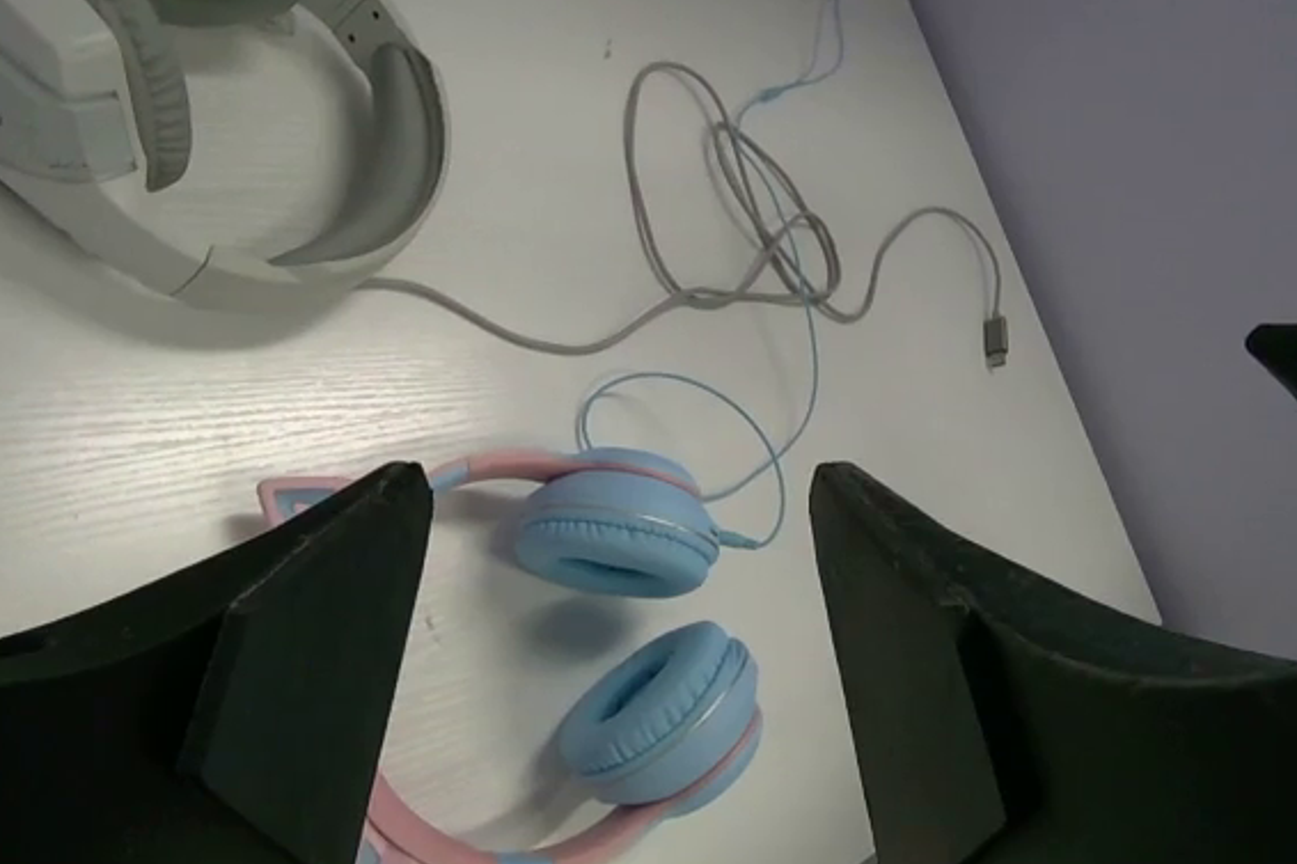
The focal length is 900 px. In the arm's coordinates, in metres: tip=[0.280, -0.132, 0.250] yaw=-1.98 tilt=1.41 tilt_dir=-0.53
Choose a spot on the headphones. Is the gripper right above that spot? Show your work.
Headphones: at (40, 69)
Spot straight below the gripper: (232, 676)
Gap right in the image: about -0.112 m
Gap up in the image: about 0.158 m
Image right, in the arm's axes = (cos(yaw), sin(yaw)) = (cos(-1.98), sin(-1.98)) = (-0.398, -0.917)
Image up, in the arm's axes = (-sin(yaw), cos(yaw)) = (0.917, -0.398)
Move = gap right * image right + gap up * image up = -0.112 * (-0.398, -0.917) + 0.158 * (0.917, -0.398) = (0.189, 0.040) m
Goal = tip + move = (0.280, -0.132) + (0.189, 0.040) = (0.469, -0.092) m
Distance to move = sqrt(0.189^2 + 0.040^2) = 0.193 m
Lined up (within 0.02 m)? 0.193 >= 0.02, so no
